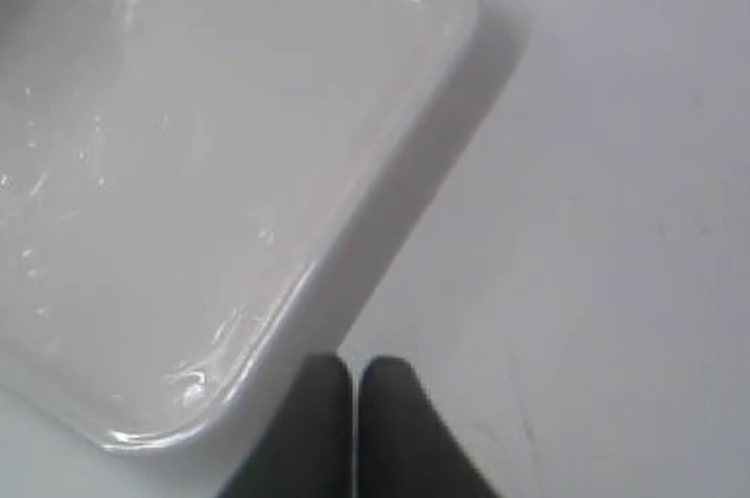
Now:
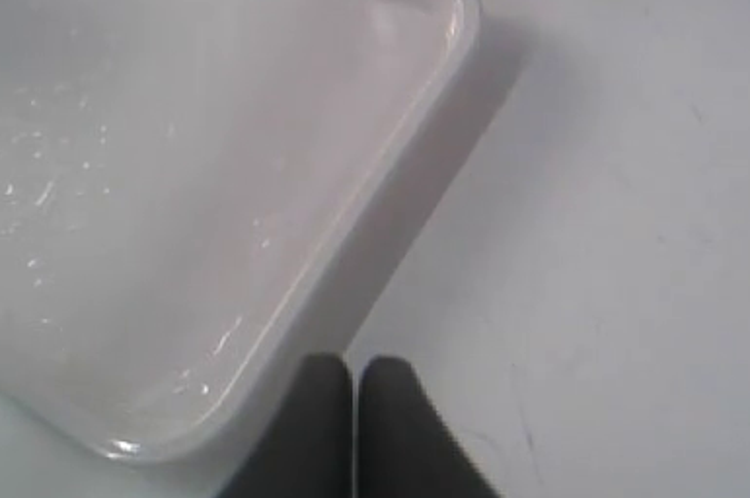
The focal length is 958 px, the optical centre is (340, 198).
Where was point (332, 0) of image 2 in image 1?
out of view
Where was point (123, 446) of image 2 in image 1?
[120, 437]
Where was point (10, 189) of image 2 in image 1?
[4, 179]
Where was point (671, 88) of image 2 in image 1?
[669, 77]
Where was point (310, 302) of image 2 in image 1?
[307, 293]
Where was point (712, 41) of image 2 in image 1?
[710, 30]
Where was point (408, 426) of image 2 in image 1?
on the gripper
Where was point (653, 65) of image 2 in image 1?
[651, 54]
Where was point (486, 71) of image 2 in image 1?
[483, 60]
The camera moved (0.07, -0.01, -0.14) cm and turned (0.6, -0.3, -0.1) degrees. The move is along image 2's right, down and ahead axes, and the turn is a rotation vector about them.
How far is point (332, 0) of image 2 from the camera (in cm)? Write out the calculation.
Same point in image 1: out of view, so can't triangulate
Depth ~ 33.0 cm
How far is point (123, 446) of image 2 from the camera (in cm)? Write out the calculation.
Same point in image 1: (120, 437)
Lens distortion: small
Without the rotation = (120, 437) rotated by (-0.6, 0.3, 0.1) degrees = (124, 447)
Parallax in x = 124 - 123 = 1 px, too small to triangulate
Depth ~ 25.7 cm
